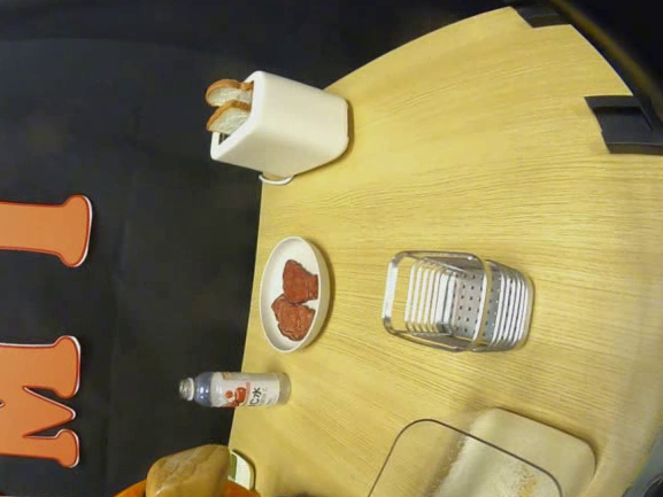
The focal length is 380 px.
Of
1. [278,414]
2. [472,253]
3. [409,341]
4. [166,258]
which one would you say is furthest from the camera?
[166,258]

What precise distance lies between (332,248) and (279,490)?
490mm

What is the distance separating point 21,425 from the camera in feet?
1.571

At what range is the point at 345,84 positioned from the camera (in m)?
0.546

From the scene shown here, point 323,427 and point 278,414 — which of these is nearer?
point 323,427

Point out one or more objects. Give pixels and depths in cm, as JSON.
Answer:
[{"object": "metal chopstick holder", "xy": [459, 300], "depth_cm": 32.7}, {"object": "wooden spoon", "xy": [187, 483], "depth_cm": 8.5}, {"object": "white toaster", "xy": [284, 126], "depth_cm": 46.0}, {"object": "small bottle", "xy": [236, 390], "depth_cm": 52.6}, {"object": "small plate", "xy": [320, 297], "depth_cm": 52.8}]

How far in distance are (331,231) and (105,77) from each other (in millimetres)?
626

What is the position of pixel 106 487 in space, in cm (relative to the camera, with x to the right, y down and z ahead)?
(-47.9, 64.1, 57.7)

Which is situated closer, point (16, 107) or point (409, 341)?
point (409, 341)

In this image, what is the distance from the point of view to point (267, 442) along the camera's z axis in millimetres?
620

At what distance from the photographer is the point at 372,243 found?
484 millimetres

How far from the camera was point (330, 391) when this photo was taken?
19.88 inches

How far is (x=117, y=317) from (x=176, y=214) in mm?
278

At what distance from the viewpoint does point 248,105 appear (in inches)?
18.44

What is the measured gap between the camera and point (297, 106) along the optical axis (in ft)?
1.531

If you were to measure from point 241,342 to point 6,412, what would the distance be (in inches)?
22.38

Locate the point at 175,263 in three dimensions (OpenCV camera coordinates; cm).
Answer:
(-32.1, 3.1, 71.8)

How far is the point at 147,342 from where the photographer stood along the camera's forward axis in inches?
26.46
